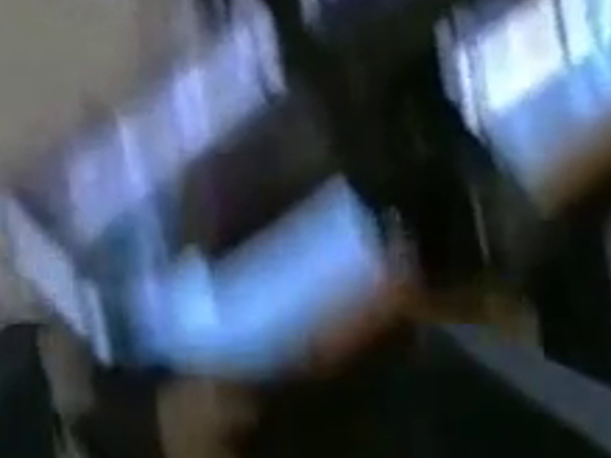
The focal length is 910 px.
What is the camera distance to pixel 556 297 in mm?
690

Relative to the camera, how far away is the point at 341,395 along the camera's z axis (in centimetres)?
77.6

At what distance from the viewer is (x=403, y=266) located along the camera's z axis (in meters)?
0.791

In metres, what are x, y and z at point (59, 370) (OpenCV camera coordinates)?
(-0.234, 0.134, 0.837)

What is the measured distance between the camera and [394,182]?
72.4 centimetres

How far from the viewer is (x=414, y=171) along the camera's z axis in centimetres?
72.3

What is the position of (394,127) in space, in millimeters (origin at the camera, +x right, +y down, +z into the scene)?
(66, -81, 731)

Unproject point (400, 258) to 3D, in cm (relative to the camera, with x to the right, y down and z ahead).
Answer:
(7.5, 2.4, 78.2)

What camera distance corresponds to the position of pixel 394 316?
79.7 cm

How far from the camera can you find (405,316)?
2.603 ft

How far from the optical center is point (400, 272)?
803 millimetres

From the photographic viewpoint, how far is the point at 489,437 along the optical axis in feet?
0.304
